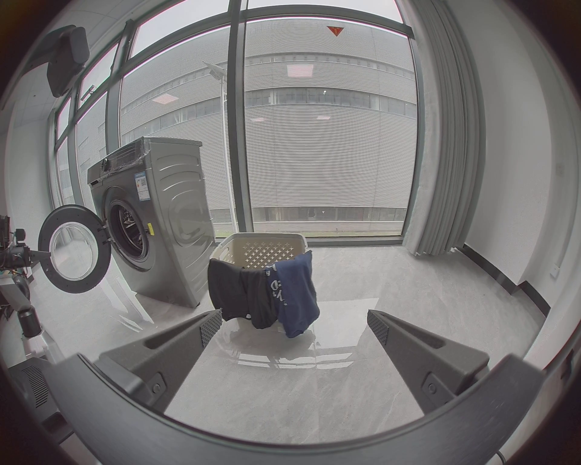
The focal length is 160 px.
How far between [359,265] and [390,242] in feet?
1.701

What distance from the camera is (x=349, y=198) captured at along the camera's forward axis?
1.242 metres

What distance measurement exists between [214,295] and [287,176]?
95.7 cm

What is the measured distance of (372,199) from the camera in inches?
48.68

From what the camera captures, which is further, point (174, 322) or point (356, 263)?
point (356, 263)

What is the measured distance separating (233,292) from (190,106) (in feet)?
4.673

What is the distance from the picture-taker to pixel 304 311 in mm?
549

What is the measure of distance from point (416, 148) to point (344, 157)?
2.260 feet

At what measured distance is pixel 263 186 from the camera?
3.976 ft

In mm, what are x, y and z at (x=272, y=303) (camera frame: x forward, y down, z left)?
(546, 260, 66)

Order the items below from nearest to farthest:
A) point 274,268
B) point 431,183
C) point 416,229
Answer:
point 274,268
point 431,183
point 416,229

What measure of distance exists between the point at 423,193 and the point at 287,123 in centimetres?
113.6

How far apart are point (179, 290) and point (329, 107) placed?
1.492 metres

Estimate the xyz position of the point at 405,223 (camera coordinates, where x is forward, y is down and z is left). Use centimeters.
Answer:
(130.0, -8.4, -109.6)

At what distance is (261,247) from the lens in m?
0.785

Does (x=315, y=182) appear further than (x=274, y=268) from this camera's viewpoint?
Yes

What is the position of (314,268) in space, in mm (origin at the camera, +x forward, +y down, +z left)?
(1064, 246, -166)

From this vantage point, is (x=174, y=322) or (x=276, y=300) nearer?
(x=276, y=300)

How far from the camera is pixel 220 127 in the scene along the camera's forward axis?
994mm

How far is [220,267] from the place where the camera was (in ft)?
1.762

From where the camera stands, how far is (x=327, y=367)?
0.470 meters

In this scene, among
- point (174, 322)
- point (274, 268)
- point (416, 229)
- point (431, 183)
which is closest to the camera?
point (274, 268)

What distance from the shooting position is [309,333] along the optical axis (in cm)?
62.0
